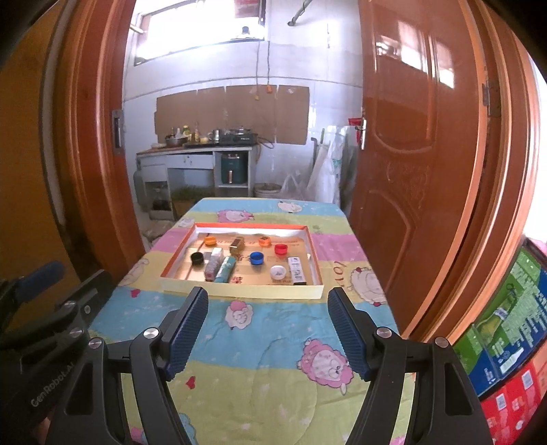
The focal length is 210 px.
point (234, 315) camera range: 0.323m
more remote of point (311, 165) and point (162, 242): point (311, 165)
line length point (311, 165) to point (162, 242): 1.951m
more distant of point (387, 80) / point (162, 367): point (387, 80)
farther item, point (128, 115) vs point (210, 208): point (128, 115)
